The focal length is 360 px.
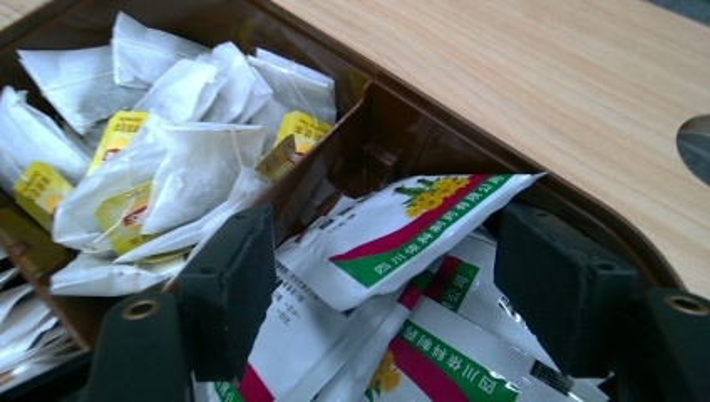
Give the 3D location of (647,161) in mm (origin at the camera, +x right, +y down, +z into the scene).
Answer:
(152, -21, 186)

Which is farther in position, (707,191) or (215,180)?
(707,191)

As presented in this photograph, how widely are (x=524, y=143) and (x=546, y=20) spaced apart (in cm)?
9.7

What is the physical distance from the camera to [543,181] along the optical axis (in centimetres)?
11.4

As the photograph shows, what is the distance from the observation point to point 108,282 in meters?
0.116

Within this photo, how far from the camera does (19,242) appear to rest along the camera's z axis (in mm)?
125

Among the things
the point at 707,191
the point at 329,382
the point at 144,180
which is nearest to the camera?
the point at 329,382

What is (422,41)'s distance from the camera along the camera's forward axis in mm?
224

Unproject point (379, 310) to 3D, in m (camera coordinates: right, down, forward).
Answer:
(0.008, 0.033, 0.110)

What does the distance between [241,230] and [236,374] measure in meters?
0.030

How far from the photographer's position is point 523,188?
0.114 m

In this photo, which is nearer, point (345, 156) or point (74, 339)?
point (74, 339)

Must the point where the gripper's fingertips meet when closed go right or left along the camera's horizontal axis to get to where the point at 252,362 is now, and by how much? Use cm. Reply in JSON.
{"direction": "left", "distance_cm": 4.0}

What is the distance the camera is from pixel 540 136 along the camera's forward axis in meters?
0.193

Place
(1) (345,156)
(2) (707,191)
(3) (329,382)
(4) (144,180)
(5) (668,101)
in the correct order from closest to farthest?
1. (3) (329,382)
2. (4) (144,180)
3. (1) (345,156)
4. (2) (707,191)
5. (5) (668,101)

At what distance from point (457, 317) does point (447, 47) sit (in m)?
0.172

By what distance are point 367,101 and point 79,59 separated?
129 millimetres

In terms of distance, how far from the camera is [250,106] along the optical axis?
147mm

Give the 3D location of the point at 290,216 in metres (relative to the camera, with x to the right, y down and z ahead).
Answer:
(-0.025, 0.006, 0.146)

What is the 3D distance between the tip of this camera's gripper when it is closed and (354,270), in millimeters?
18

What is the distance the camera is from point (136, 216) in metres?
0.129

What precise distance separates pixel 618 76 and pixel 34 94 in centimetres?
29.5

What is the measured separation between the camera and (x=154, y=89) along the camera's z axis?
0.148m

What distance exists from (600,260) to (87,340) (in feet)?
0.434

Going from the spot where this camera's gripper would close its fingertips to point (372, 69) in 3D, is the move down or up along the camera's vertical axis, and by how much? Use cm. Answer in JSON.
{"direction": "up", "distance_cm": 5.7}

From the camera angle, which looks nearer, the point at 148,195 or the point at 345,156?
the point at 148,195

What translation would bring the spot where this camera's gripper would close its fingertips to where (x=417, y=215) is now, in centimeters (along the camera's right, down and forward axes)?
(1.3, -0.4, 1.2)
